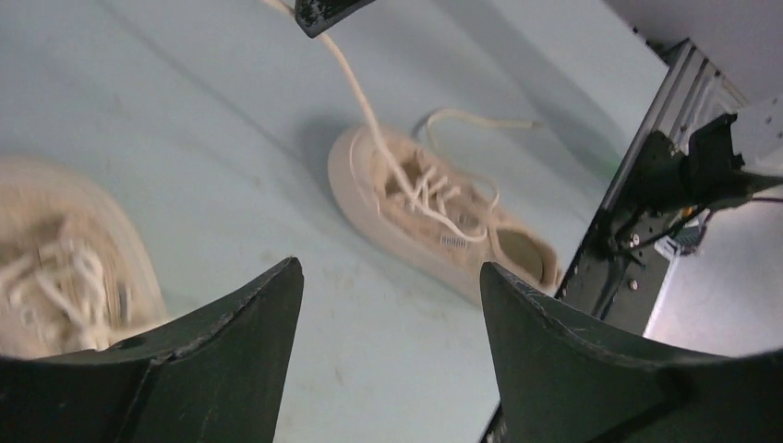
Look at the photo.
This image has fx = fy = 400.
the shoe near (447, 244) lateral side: Right
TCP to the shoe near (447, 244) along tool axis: 5in
